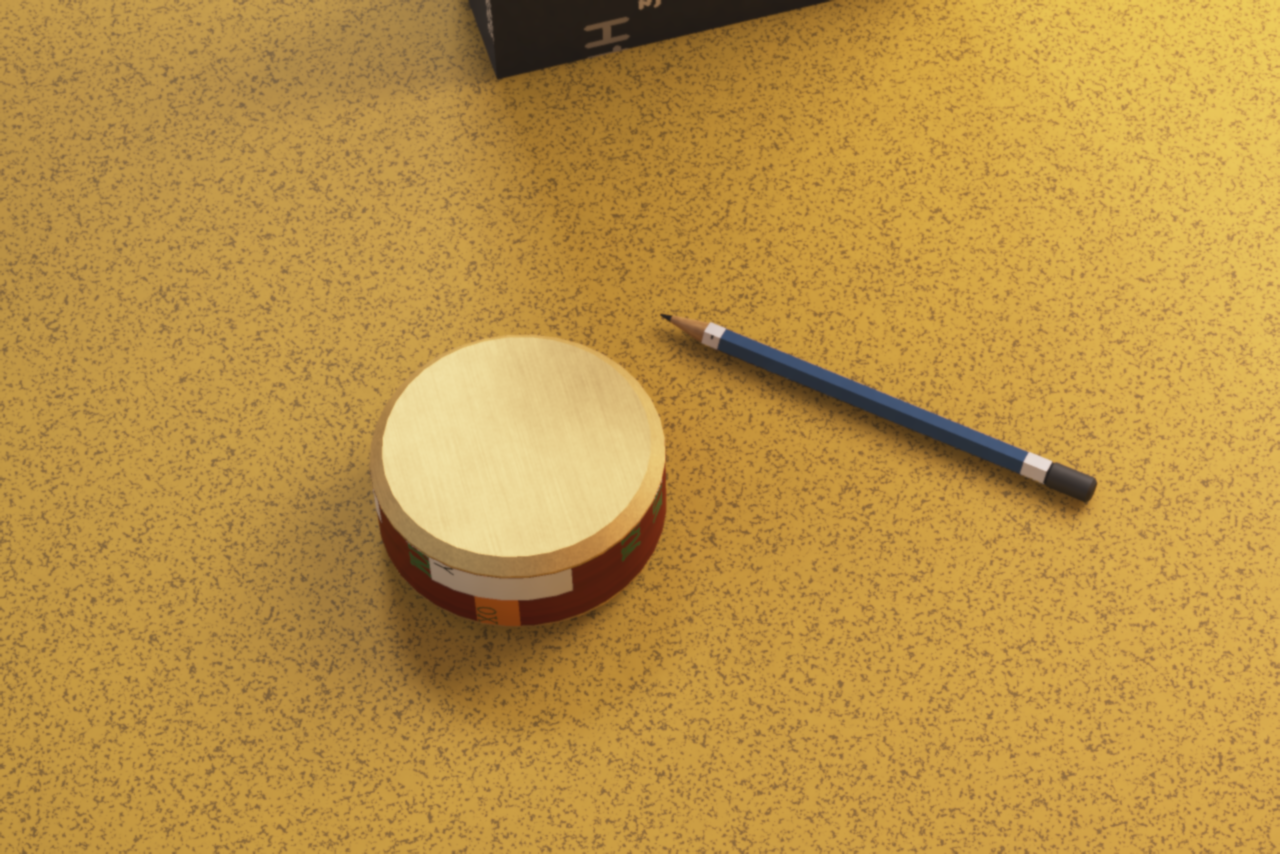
What's the straight distance from the can at (519,480) over to the pencil at (891,408) in centimetres? Return JSON.
Answer: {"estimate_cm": 12.0}
What's the distance to the pencil at (891,408) from the camera position in centimetres? Return JSON.
Answer: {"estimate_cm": 89.6}
Looking at this photo, what's the depth of the can at (519,480) in centimetres? Return JSON.
Answer: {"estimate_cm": 85.0}
